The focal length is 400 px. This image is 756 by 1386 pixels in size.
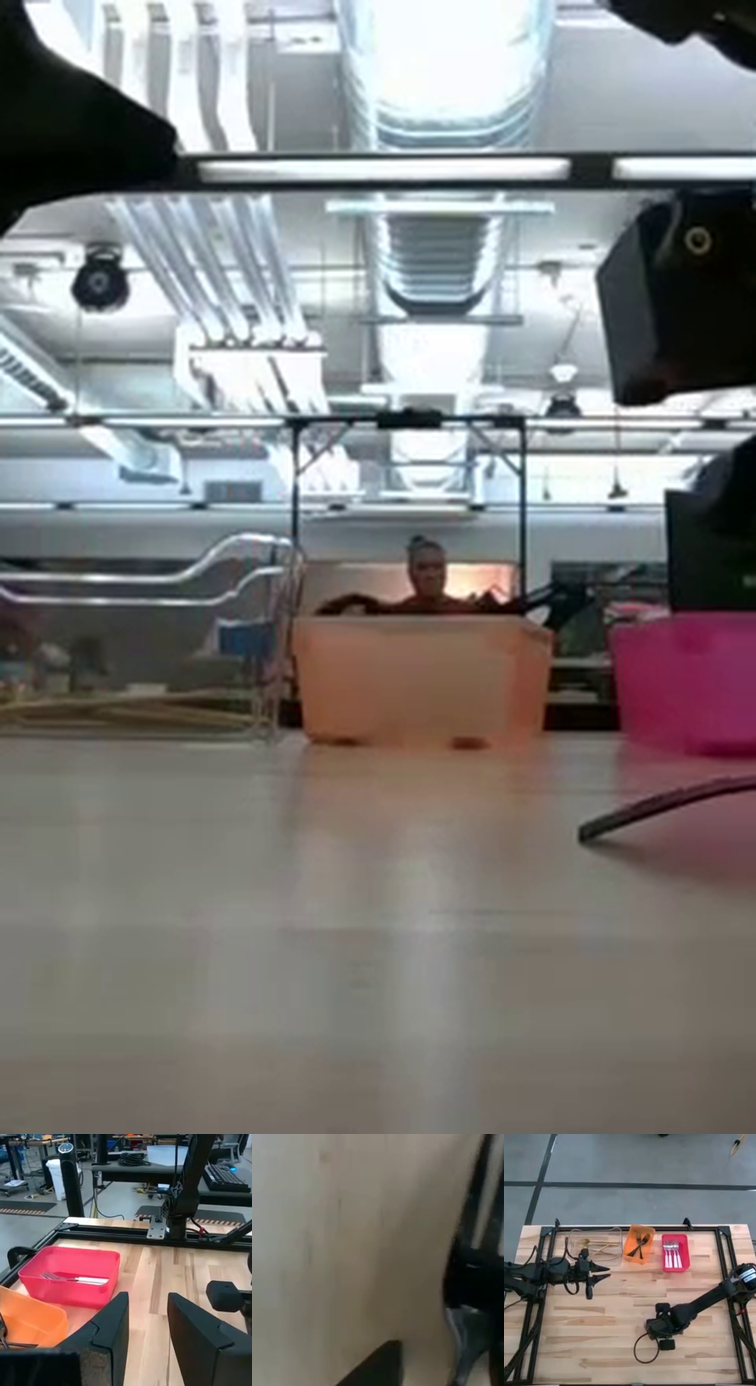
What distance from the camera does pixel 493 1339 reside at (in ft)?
0.24

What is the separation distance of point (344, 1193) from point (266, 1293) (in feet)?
0.07

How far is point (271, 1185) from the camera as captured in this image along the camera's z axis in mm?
68

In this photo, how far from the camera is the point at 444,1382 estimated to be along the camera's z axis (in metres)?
0.07

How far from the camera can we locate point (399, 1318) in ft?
0.23

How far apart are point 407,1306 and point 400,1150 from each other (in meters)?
0.03

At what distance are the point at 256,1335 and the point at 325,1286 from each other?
0.052 feet

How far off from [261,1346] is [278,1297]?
0.033 feet

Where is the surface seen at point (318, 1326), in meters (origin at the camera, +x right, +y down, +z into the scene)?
(-0.010, 0.012, 0.072)

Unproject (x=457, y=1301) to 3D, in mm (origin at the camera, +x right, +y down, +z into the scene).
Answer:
(15, 8, 74)

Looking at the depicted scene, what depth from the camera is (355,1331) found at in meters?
0.07

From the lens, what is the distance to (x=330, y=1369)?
0.07 meters

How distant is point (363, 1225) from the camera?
0.232ft

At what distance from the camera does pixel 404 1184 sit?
0.07m

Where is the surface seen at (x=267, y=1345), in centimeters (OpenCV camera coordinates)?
(-2.0, 1.6, 7.4)

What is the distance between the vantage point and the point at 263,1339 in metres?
0.07

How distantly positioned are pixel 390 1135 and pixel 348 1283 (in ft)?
0.09

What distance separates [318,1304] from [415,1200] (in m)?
0.03
